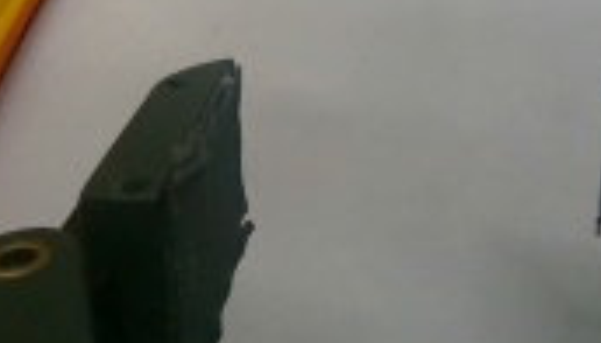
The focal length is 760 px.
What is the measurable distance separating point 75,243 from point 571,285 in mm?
84

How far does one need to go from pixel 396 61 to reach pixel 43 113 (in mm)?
78

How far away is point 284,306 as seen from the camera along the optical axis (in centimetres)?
13.5

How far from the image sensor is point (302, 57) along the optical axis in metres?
0.161

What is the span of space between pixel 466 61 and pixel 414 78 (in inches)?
0.44

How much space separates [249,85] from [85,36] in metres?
0.046

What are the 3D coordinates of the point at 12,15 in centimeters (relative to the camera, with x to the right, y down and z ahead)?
(-6.8, -3.7, 18.3)

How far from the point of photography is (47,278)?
0.068 meters

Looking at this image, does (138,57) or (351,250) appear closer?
(351,250)

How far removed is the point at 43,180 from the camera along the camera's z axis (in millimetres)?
161

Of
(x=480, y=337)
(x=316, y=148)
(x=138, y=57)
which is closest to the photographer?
(x=480, y=337)

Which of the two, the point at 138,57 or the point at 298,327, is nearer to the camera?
the point at 298,327

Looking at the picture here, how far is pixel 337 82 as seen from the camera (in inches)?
6.14

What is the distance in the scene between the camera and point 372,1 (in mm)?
164

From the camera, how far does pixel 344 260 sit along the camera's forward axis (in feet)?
0.447

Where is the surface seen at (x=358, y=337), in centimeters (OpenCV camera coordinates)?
(1.0, 2.7, 12.9)

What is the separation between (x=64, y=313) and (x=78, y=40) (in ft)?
0.418

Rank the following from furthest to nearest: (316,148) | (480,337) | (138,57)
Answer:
(138,57), (316,148), (480,337)

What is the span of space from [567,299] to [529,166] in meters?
0.025

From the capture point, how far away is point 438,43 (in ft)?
0.507

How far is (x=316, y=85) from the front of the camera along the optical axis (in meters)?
0.157

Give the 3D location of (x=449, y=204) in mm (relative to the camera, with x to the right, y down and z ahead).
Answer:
(27, 6, 137)
